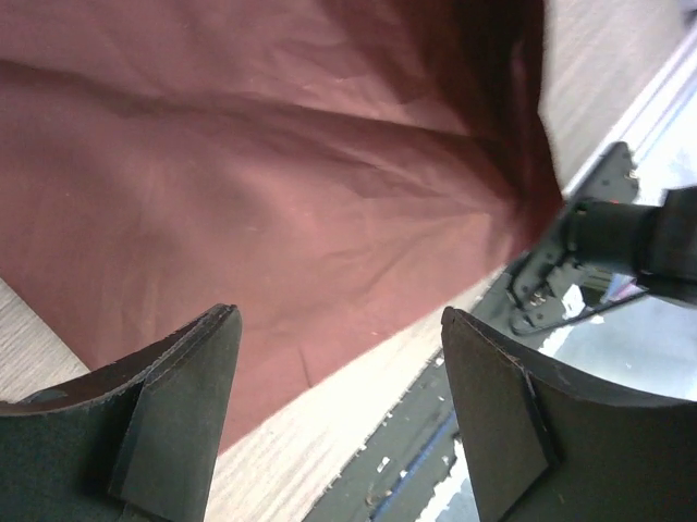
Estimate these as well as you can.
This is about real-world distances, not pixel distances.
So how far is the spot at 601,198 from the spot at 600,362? 19.8 cm
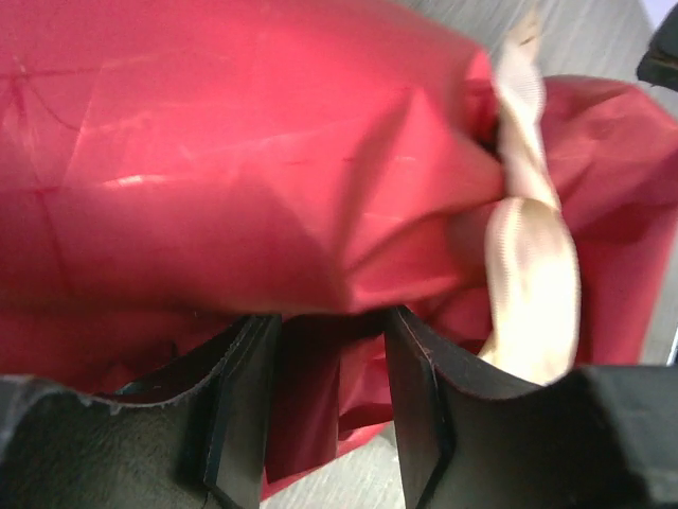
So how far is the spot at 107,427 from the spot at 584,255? 20.5 cm
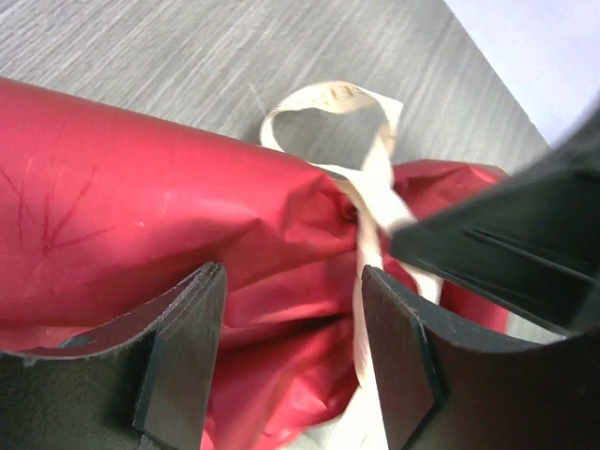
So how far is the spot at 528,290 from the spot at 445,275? 3.3 cm
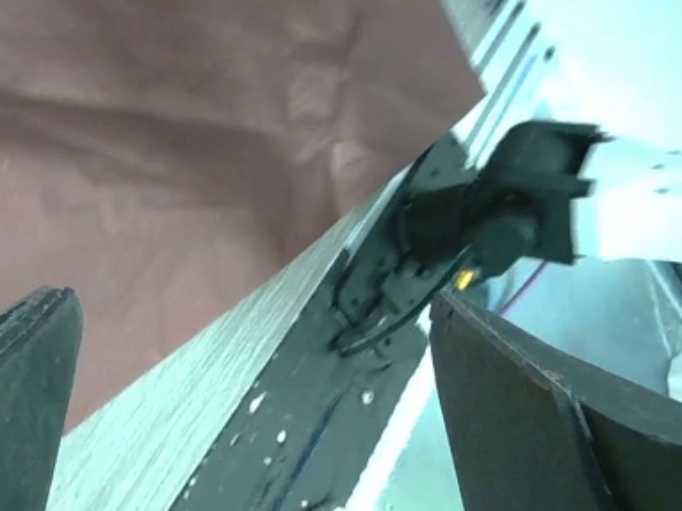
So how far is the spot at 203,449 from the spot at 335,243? 16.9 cm
